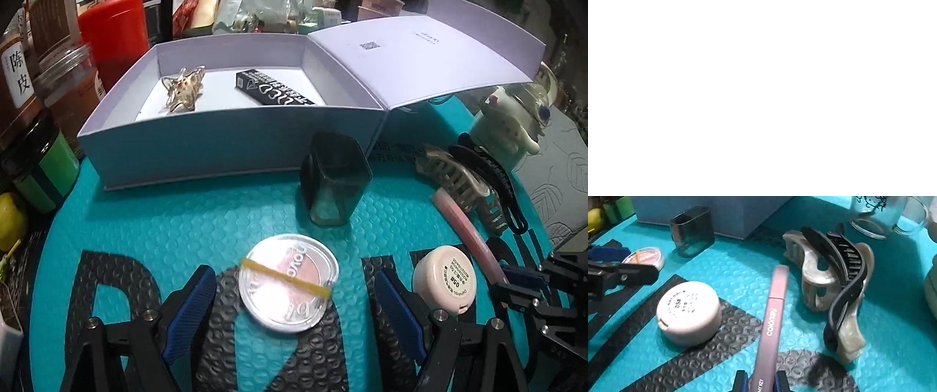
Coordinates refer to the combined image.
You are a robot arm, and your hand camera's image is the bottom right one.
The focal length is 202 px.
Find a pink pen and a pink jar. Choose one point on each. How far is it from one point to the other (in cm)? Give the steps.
Pink pen: at (770, 342), depth: about 13.4 cm
Pink jar: at (688, 317), depth: about 13.2 cm
Difference in the image plane: about 5.8 cm
Depth difference = 13.4 - 13.2 = 0.2 cm
Total distance = sqrt(difference in the image plane^2 + depth difference^2) = sqrt(5.8^2 + 0.2^2) = 5.8 cm
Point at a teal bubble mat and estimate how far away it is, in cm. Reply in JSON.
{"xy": [912, 361], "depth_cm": 13.3}
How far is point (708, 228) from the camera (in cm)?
19.7
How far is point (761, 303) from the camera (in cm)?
16.6
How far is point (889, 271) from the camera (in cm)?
19.5
